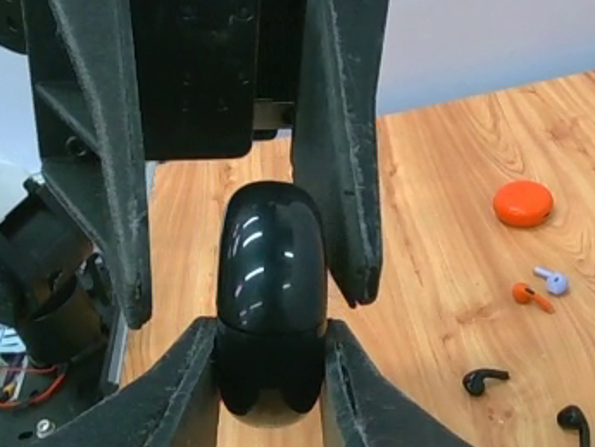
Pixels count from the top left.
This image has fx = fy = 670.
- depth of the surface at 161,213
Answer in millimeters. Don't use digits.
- Seven hundred four millimetres.
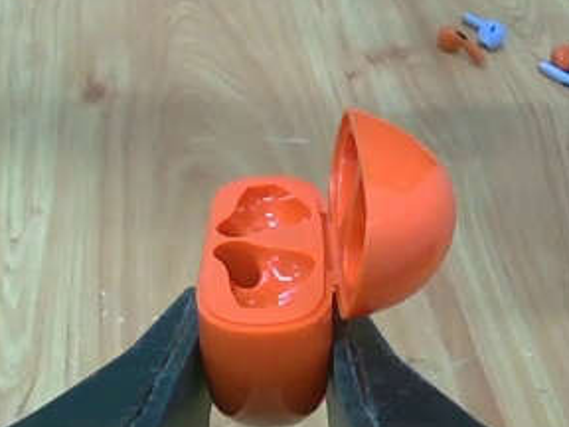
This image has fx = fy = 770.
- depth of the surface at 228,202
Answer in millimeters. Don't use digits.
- One hundred thirty-seven millimetres.
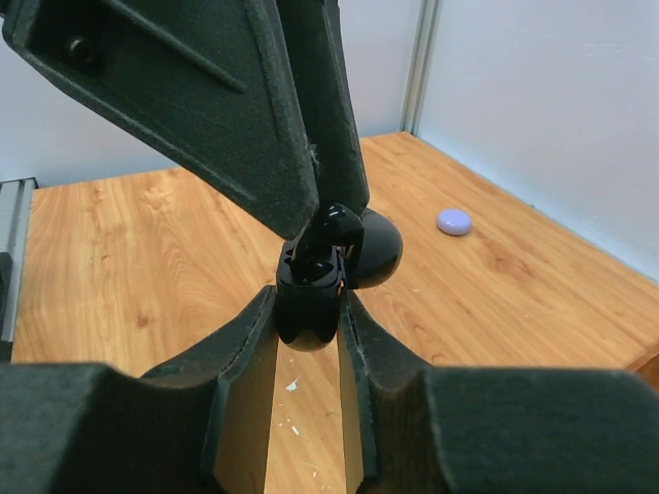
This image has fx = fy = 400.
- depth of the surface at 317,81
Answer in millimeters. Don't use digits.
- One hundred twenty-three millimetres.
